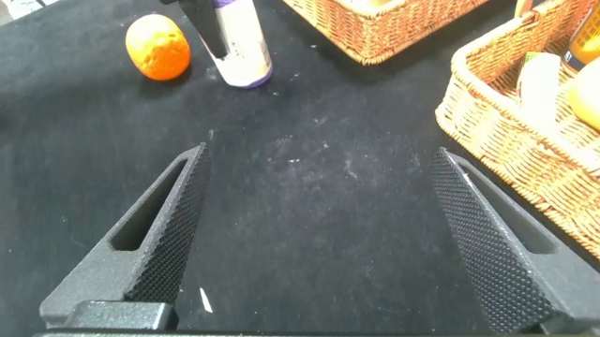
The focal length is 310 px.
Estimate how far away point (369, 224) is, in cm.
25.8
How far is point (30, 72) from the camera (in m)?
0.49
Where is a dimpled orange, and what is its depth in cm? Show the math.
Pixel: (157, 45)
Endpoints: (132, 60), (183, 35)
Size in pixels = √((183 − 132)² + (60 − 35)²) = 57 px
Physical size ≈ 7.0 cm
Distance = focal length × physical size ÷ size in pixels = 310 × 7.0 ÷ 57 = 38.1 cm
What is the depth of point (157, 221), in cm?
8.7
